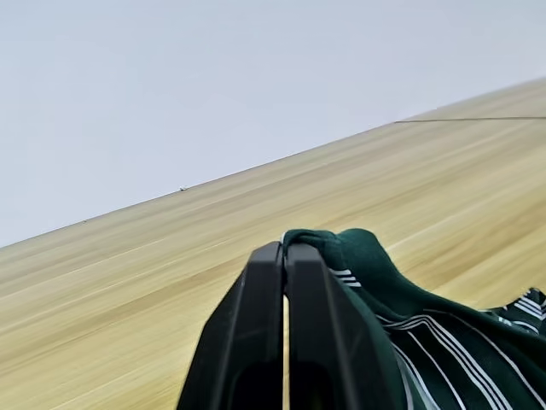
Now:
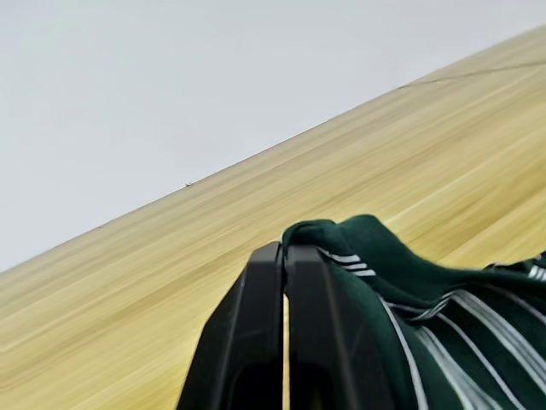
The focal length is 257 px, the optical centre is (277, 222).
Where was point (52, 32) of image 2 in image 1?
[70, 24]
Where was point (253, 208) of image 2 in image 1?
[249, 223]
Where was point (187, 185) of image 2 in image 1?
[181, 189]
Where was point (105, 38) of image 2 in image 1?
[123, 38]
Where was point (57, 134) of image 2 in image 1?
[60, 123]
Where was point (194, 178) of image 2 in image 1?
[191, 182]
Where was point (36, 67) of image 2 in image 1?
[49, 54]
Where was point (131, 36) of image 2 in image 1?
[149, 39]
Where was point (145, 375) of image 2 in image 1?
[133, 379]
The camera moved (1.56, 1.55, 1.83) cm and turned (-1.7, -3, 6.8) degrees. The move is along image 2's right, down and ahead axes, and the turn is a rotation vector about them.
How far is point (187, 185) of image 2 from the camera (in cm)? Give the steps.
In image 1: (181, 189)
Lens distortion: small
Without the rotation = (181, 189) rotated by (1.7, 3, -6.8) degrees = (192, 193)
Disparity in y = 193 - 185 = 8 px, too small to triangulate
Estimated depth ≈ 71.6 cm
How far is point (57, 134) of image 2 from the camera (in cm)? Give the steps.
In image 1: (60, 123)
Lens distortion: small
Without the rotation = (60, 123) rotated by (1.7, 3, -6.8) degrees = (70, 143)
Disparity in x = 70 - 57 = 13 px
Pixels from centre = 70 - 277 = -207 px
Depth = (focal length · move right - pixels from centre · move ahead) / disparity = (257 · 1.56 - (-207) · 1.83) / 13 = (400.92 - (-378.81)) / 13 = 779.73 / 13 = 60.0 cm
